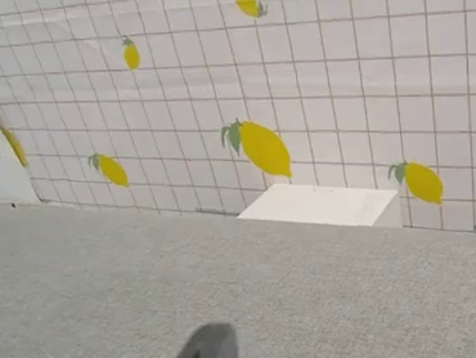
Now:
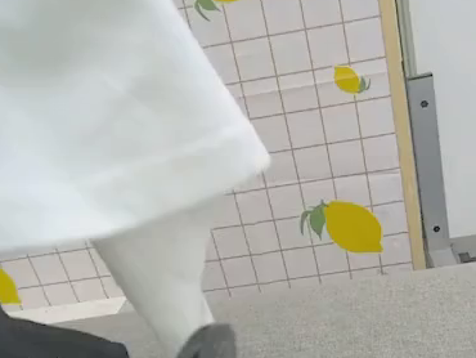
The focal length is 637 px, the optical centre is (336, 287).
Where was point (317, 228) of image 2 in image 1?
out of view
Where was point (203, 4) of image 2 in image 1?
out of view
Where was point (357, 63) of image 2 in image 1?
out of view
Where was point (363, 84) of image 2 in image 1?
out of view
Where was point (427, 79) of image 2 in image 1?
out of view
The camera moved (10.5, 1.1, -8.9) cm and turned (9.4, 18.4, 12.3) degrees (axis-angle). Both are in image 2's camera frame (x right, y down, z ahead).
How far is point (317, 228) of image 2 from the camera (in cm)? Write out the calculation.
Same point in image 1: out of view, so can't triangulate
Estimated depth ≈ 96.2 cm
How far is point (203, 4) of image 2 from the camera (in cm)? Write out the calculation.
Same point in image 1: out of view, so can't triangulate
Estimated depth ≈ 81.9 cm
